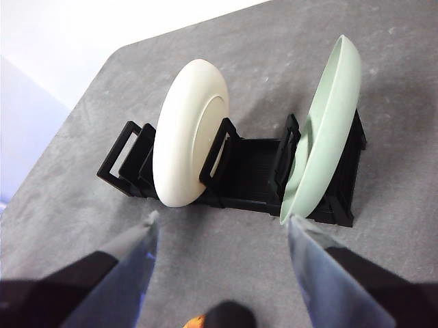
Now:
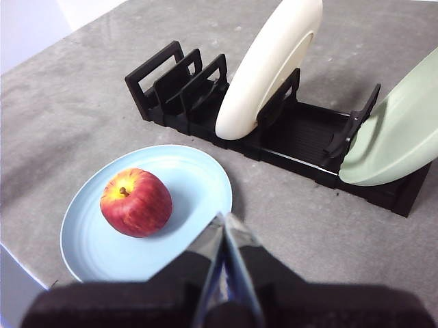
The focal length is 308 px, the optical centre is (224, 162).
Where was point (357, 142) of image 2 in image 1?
[296, 165]
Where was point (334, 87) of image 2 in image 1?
[274, 108]
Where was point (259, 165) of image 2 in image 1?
[224, 212]
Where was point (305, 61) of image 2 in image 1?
[246, 89]
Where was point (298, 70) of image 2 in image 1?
[226, 118]
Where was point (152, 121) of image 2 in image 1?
[135, 196]
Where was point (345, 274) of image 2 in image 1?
hidden
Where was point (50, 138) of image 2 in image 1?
[64, 238]
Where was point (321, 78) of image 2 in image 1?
[263, 102]
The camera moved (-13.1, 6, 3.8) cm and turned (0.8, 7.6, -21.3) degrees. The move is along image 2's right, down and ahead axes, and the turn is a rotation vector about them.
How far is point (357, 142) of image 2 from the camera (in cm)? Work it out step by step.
In image 1: (296, 165)
Lens distortion: small
Without the rotation = (296, 165) rotated by (-0.8, -7.6, 21.3) degrees = (248, 187)
Shift in x = 248 - 357 = -109 px
Pixels from centre = 248 - 224 = 24 px
Depth = (focal length * move right - pixels from centre * move ahead) / shift = (308 * (-13.1) - 24 * 3.8) / (-109) = (-4034.8 - 91.2) / (-109) = -4126 / (-109) = 37.9 cm
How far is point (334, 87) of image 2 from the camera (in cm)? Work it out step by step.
In image 1: (274, 108)
Lens distortion: small
Without the rotation = (274, 108) rotated by (-0.8, -7.6, 21.3) degrees = (249, 127)
Shift in x = 249 - 334 = -85 px
Pixels from centre = 249 - 224 = 25 px
Depth = (focal length * move right - pixels from centre * move ahead) / shift = (308 * (-13.1) - 25 * 3.8) / (-85) = (-4034.8 - 95) / (-85) = -4129.8 / (-85) = 48.6 cm
